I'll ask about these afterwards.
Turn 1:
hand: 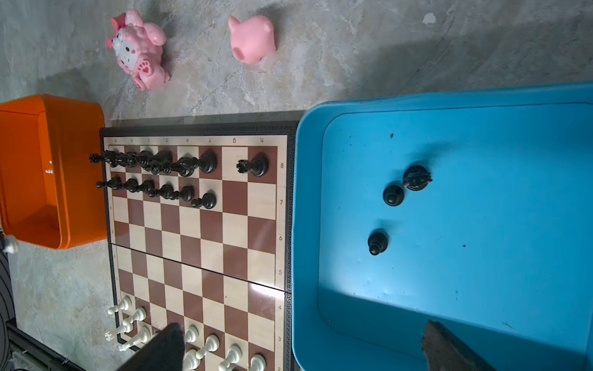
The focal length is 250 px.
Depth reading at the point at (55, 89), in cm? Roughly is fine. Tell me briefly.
The depth of the point at (55, 89) is 40 centimeters.
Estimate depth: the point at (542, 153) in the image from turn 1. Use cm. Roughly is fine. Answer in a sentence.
The distance between the camera and the point at (542, 153) in the image from turn 1 comes out to 15 centimeters.
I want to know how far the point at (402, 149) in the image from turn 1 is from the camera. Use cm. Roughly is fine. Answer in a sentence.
From the look of it, the point at (402, 149) in the image from turn 1 is 19 centimeters from the camera.
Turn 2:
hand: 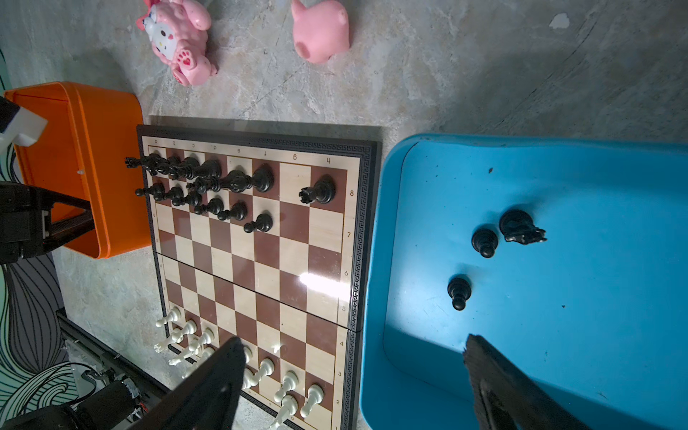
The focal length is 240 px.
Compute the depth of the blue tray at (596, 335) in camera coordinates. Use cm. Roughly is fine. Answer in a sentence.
The blue tray at (596, 335) lies at roughly 15 centimeters from the camera.
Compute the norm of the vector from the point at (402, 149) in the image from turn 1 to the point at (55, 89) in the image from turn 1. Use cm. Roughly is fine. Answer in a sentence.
distance from the point at (402, 149) in the image from turn 1 to the point at (55, 89) in the image from turn 1 is roughly 52 centimeters
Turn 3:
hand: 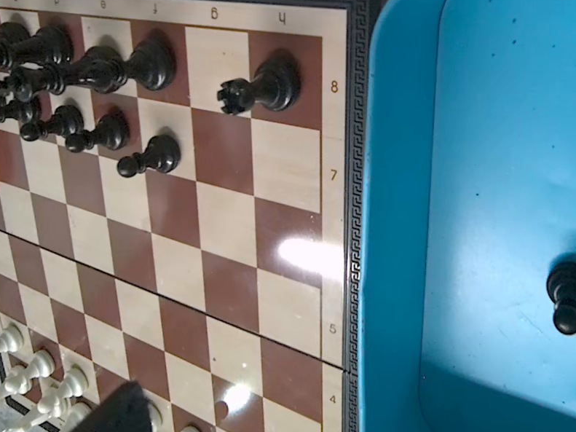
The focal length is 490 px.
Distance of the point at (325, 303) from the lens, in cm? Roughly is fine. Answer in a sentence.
Relative to the camera, the point at (325, 303) sits at a depth of 20 centimeters.
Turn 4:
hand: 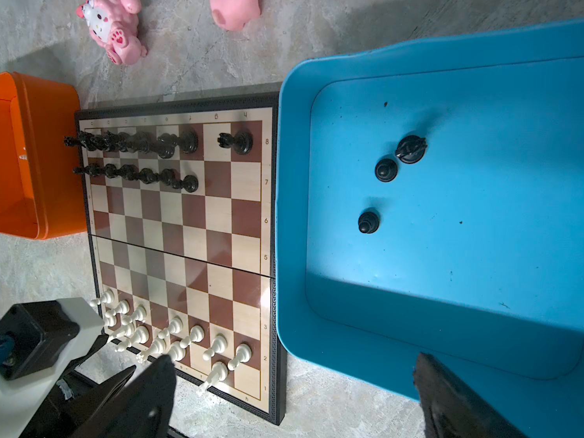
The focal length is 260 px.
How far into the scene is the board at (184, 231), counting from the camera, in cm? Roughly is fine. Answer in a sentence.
The distance between the lens and the board at (184, 231) is 27 centimeters.
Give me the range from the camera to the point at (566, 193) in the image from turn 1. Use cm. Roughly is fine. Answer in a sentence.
The estimated depth of the point at (566, 193) in the image from turn 1 from the camera is 15 centimeters.
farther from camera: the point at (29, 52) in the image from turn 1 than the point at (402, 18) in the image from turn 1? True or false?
true
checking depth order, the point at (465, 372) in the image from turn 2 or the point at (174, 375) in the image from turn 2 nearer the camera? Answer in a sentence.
Looking at the point at (465, 372) in the image from turn 2 and the point at (174, 375) in the image from turn 2, what sits nearer the lens is the point at (465, 372) in the image from turn 2.
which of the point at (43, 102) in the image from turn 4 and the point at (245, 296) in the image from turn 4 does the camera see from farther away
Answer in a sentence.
Of the pair the point at (43, 102) in the image from turn 4 and the point at (245, 296) in the image from turn 4, the one farther out is the point at (43, 102) in the image from turn 4.
